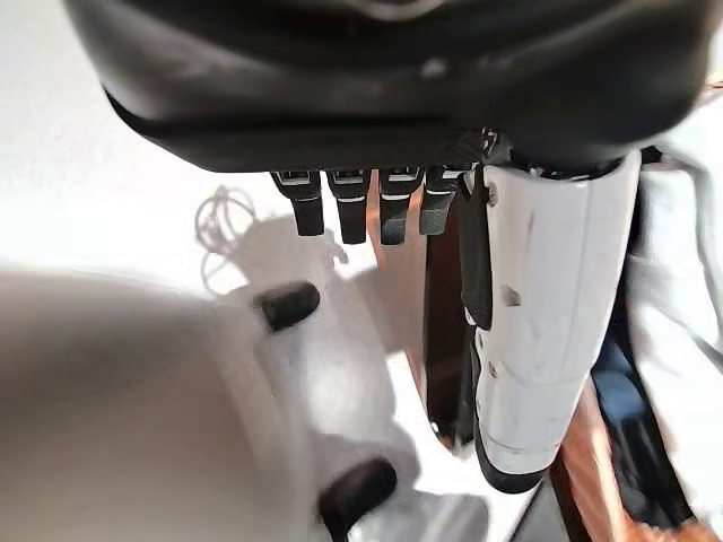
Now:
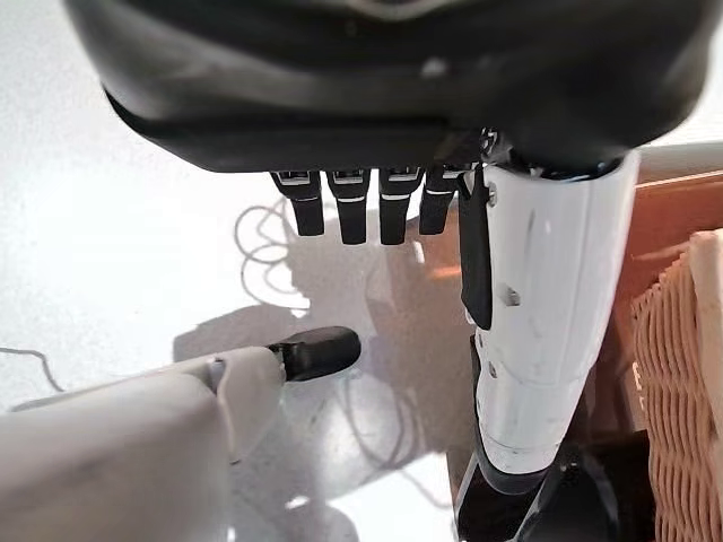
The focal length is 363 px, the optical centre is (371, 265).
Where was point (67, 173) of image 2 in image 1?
out of view
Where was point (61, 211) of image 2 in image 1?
out of view
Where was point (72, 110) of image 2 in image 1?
out of view
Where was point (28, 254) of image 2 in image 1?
out of view
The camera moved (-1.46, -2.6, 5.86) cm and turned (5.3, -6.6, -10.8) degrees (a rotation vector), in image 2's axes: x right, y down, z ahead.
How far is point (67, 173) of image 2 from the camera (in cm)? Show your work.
Match in image 1: out of view, so can't triangulate
Estimated depth ≈ 50.7 cm
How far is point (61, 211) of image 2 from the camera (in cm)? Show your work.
Match in image 1: out of view, so can't triangulate
Estimated depth ≈ 49.6 cm
